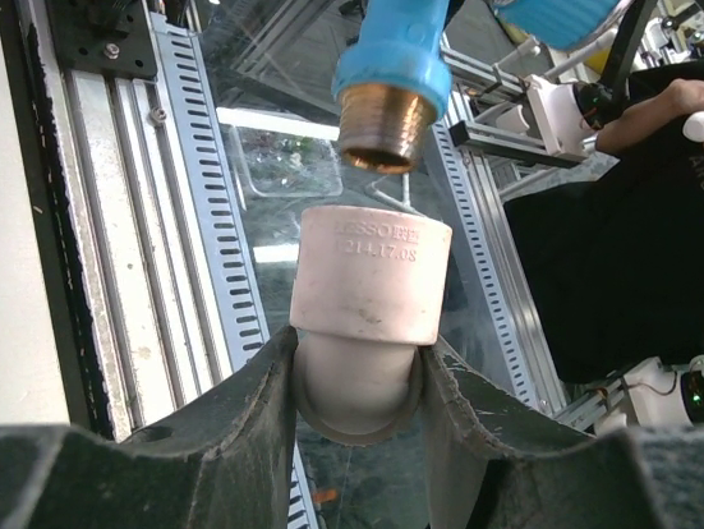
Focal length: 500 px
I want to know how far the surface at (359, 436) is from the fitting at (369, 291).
Roughly 3.7 cm in a straight line.
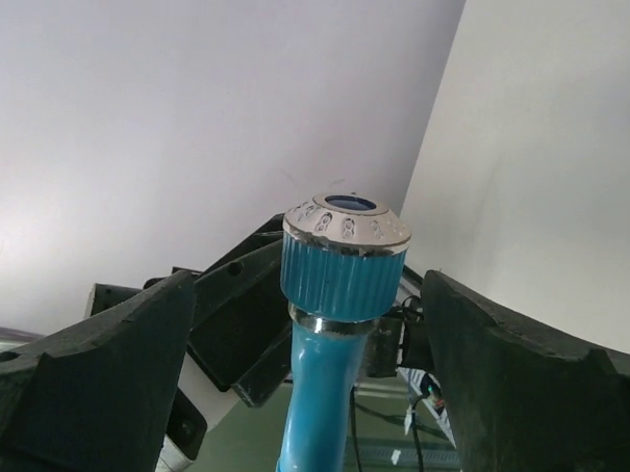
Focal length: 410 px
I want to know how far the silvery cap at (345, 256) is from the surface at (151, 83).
Roughly 68.4 cm in a straight line.
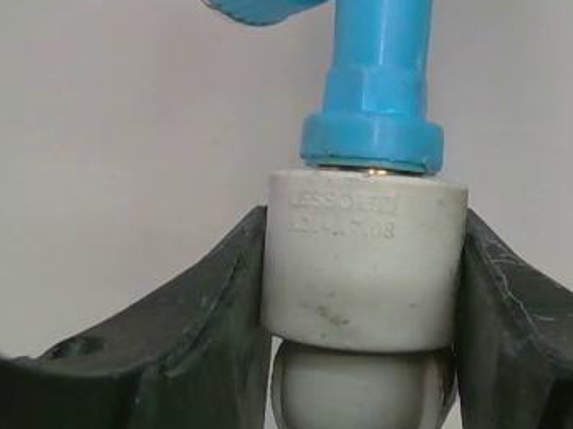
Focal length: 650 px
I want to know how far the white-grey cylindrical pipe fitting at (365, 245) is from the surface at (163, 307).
Roughly 3.4 cm in a straight line.
